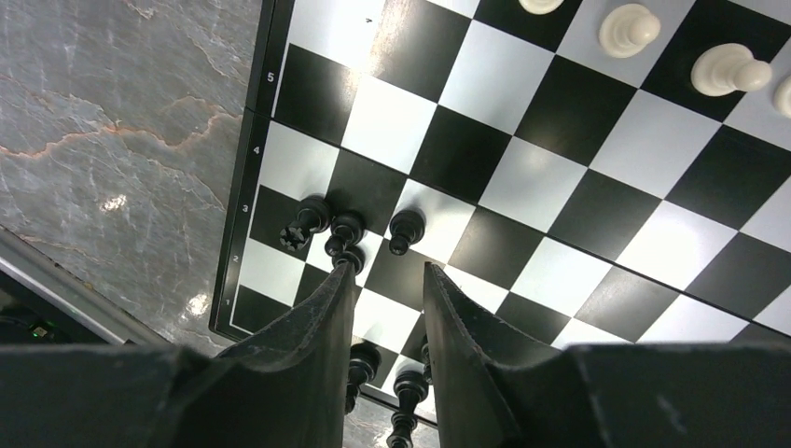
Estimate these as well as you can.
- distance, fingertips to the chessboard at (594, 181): 9 cm
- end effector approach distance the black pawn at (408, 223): 3 cm
